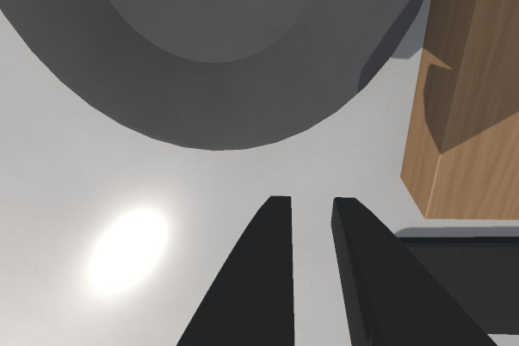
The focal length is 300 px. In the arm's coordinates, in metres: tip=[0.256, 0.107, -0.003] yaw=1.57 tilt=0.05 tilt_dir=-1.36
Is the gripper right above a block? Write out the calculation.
Block: at (483, 101)
Spot straight below the gripper: (309, 157)
Error right in the image ~ 0.053 m
Error up in the image ~ 0.039 m
Image right, in the arm's axes = (cos(yaw), sin(yaw)) = (cos(1.57), sin(1.57)) = (0.001, 1.000)
Image up, in the arm's axes = (-sin(yaw), cos(yaw)) = (-1.000, 0.001)
Move = error right * image right + error up * image up = 0.053 * (0.001, 1.000) + 0.039 * (-1.000, 0.001) = (-0.039, 0.053) m
New position = tip + move = (0.256, 0.107) + (-0.039, 0.053) = (0.217, 0.160) m
Distance to move = sqrt((-0.039)**2 + 0.053**2) = 0.066 m
Lined up (within 0.02 m)? 0.066 >= 0.02, so no
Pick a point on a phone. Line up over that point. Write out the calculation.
Phone: at (493, 279)
Spot straight below the gripper: (309, 157)
Error right in the image ~ 0.107 m
Error up in the image ~ -0.066 m
Image right, in the arm's axes = (cos(yaw), sin(yaw)) = (cos(1.57), sin(1.57)) = (0.001, 1.000)
Image up, in the arm's axes = (-sin(yaw), cos(yaw)) = (-1.000, 0.001)
Move = error right * image right + error up * image up = 0.107 * (0.001, 1.000) + (-0.066) * (-1.000, 0.001) = (0.066, 0.107) m
New position = tip + move = (0.256, 0.107) + (0.066, 0.107) = (0.322, 0.214) m
Distance to move = sqrt(0.066**2 + 0.107**2) = 0.126 m
Lined up before the move (within 0.02 m)? 0.126 >= 0.02, so no
